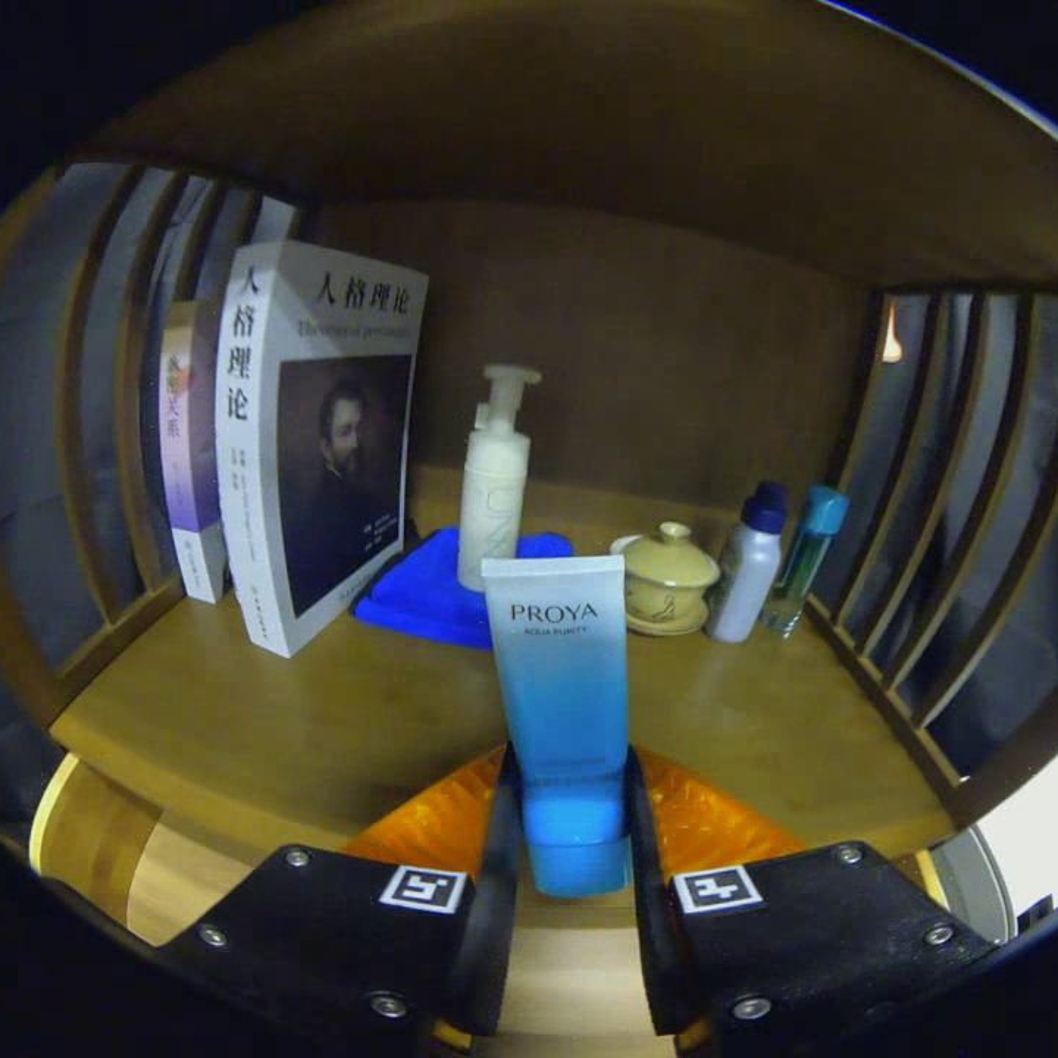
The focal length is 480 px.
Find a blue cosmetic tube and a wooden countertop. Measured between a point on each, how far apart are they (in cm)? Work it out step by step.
Blue cosmetic tube: at (560, 689), depth ≈ 11.7 cm
Wooden countertop: at (279, 736), depth ≈ 19.7 cm
Offset in the image plane ≈ 16.3 cm
Depth offset = 19.7 − 11.7 = 8.0 cm
Total distance = √(offset in the image plane² + depth offset²) = √(16.3² + 8.0²) = 18.2 cm
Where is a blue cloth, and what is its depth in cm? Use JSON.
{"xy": [425, 601], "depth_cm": 30.8}
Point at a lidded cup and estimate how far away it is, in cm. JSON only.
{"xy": [667, 575], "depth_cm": 31.6}
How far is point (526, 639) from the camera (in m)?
0.115
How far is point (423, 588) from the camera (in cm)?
31.5
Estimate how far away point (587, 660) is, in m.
0.116
